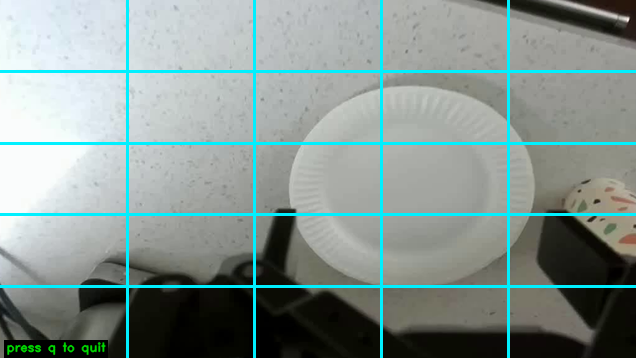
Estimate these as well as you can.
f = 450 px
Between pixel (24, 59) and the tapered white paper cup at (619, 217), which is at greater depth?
pixel (24, 59)
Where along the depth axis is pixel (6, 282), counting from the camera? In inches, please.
~22.3 inches
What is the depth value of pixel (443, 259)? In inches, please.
~17.6 inches
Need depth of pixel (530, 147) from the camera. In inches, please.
~14.8 inches
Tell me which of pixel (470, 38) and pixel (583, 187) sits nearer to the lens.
pixel (470, 38)
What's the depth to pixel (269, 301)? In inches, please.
~4.1 inches
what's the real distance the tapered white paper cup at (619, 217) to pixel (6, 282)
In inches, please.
~25.8 inches
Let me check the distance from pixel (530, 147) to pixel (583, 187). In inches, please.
~2.4 inches
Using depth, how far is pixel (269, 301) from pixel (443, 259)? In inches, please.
~14.7 inches
